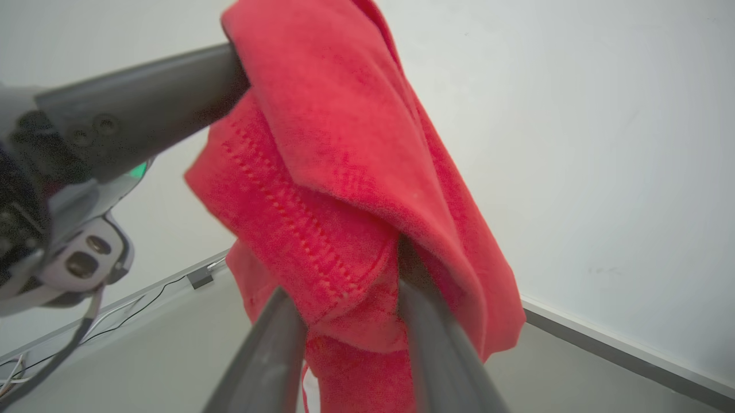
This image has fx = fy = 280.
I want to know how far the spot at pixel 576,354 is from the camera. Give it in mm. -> 575 mm
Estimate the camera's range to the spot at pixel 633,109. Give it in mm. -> 386 mm
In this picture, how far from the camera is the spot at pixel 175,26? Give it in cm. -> 59.0 cm
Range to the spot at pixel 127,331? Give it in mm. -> 721 mm
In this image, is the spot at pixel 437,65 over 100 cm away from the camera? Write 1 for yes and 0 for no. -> 0
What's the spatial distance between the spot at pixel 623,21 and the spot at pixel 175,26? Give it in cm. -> 82.5 cm
